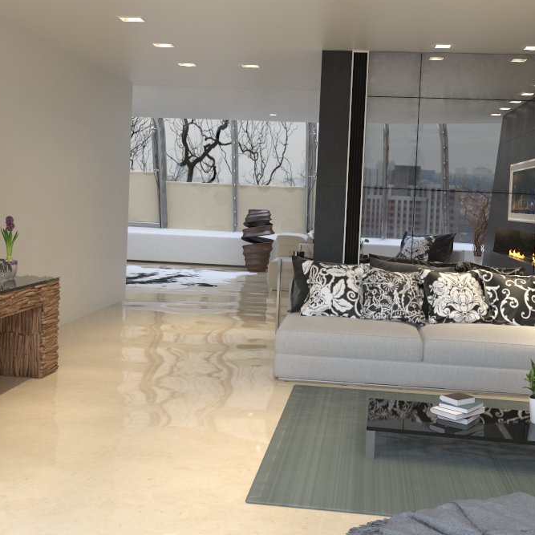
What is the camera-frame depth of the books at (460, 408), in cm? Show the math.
Edge pixels: (429, 409), (484, 409)
True span across the view ≈ 32.3 cm
Span in the image = 484 - 429 = 55 px
Focal length ≈ 710 px
Depth = focal length * true span / span in the image = 710 * 32.3 / 55 = 417.0 cm
